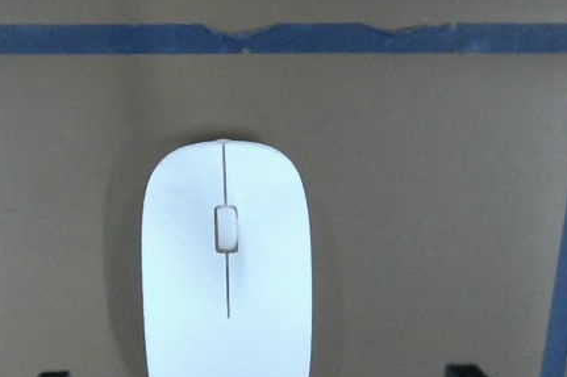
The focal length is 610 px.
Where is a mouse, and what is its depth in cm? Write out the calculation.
Location: (225, 208)
Edges: (143, 288), (311, 284)
Size in pixels = sqrt((311 - 143)^2 + (288 - 284)^2) = 168 px
Actual size: about 5.7 cm
Distance = focal length * actual size / size in pixels = 610 * 5.7 / 168 = 20.7 cm
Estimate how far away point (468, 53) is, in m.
0.21
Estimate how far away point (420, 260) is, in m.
0.23
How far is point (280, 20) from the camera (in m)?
0.21
